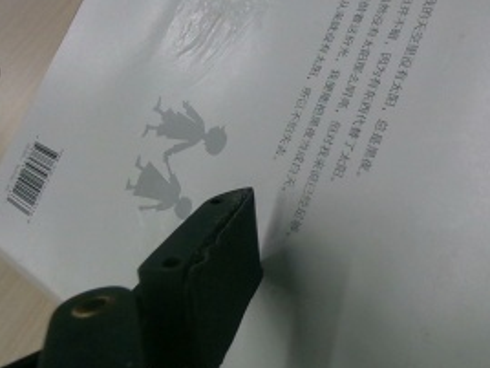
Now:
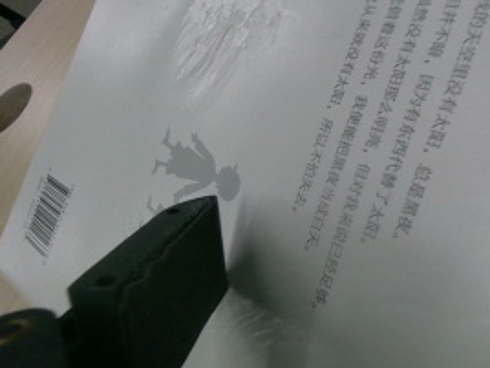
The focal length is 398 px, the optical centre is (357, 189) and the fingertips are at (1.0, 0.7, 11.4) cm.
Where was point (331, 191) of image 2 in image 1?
[308, 142]
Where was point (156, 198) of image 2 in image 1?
[145, 157]
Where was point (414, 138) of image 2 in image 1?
[375, 100]
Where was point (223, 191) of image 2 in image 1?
[211, 147]
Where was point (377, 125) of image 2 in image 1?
[347, 91]
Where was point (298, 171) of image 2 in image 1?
[280, 128]
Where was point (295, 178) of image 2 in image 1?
[277, 134]
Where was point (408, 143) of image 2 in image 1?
[370, 104]
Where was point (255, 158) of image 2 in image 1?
[242, 119]
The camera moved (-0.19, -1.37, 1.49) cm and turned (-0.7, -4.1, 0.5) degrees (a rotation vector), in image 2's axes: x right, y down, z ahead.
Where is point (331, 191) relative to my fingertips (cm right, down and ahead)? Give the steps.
Same point in image 1: (308, 142)
Lens distortion: small
Without the rotation = (308, 142) rotated by (0.7, 4.1, -0.5) degrees = (336, 138)
Disparity in y = 138 - 191 = -53 px
Pixels from centre = 138 - 189 = -51 px
Depth = (focal length * move down - pixels from centre * move ahead) / disparity = (398 * (-1.37) - (-51) * 1.49) / (-53) = (-545.26 - (-75.99)) / (-53) = -469.27 / (-53) = 8.9 cm
Right of the camera = (x - centre x) * depth / focal length = (331 - 357) * 8.9 / 398 = -0.6 cm
Down from the camera = (y - centre y) * depth / focal length = (191 - 189) * 8.9 / 398 = 0.0 cm
From the fingertips = (right, down, depth) - fingertips = (-0.6, 0.0, 8.9) - (1.0, 0.7, 11.4) = (-1.6, -0.7, -2.5) cm
Between the fingers? maybe
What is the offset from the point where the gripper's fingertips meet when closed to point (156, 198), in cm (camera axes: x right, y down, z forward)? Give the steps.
Same point in image 1: (145, 157)
Lens distortion: small
Without the rotation = (145, 157) rotated by (0.7, 4.1, -0.5) degrees = (180, 155)
Disparity in y = 155 - 198 = -43 px
Pixels from centre = 155 - 189 = -34 px
Depth = (focal length * move down - pixels from centre * move ahead) / disparity = (398 * (-1.37) - (-34) * 1.49) / (-43) = (-545.26 - (-50.66)) / (-43) = -494.6 / (-43) = 11.5 cm
Right of the camera = (x - centre x) * depth / focal length = (156 - 357) * 11.5 / 398 = -5.8 cm
Down from the camera = (y - centre y) * depth / focal length = (198 - 189) * 11.5 / 398 = 0.3 cm
From the fingertips = (right, down, depth) - fingertips = (-5.8, 0.3, 11.5) - (1.0, 0.7, 11.4) = (-6.8, -0.4, 0.1) cm
Between the fingers? no
